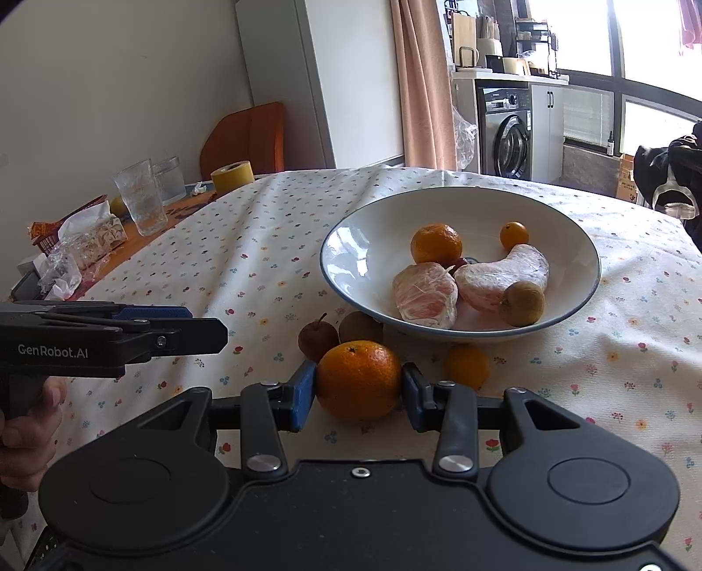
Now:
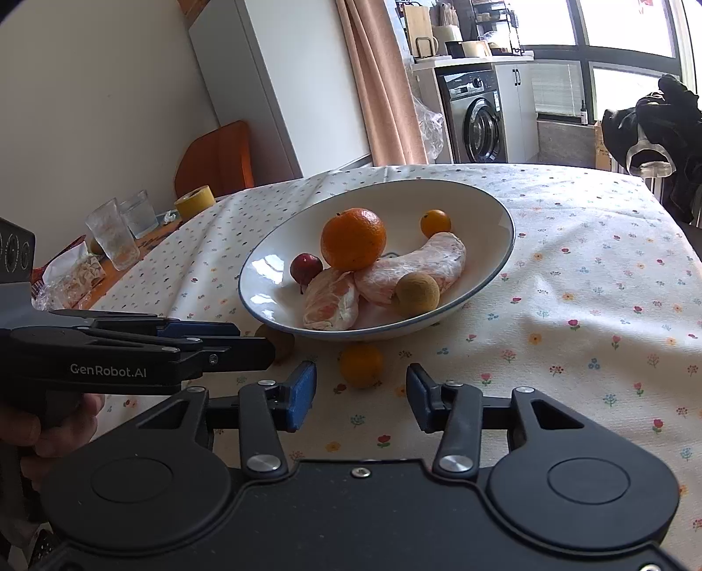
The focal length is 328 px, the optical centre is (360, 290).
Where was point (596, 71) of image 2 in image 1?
[627, 105]
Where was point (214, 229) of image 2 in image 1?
[259, 207]
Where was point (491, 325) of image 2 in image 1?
[574, 340]
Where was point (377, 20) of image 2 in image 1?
[427, 24]
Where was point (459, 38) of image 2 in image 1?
[499, 53]
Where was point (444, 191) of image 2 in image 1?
[521, 206]
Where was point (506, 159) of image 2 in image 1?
[529, 179]
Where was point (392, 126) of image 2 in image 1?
[428, 130]
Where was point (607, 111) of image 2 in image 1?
[640, 147]
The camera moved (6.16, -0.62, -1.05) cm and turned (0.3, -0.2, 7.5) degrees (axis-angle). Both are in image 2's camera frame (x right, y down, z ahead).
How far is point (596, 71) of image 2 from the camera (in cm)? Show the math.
In image 1: (627, 105)
Lens distortion: too large to triangulate
Estimated depth: about 152.6 cm
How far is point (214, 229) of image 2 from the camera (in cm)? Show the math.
In image 1: (259, 207)
Lens distortion: too large to triangulate
Estimated depth: about 43.7 cm
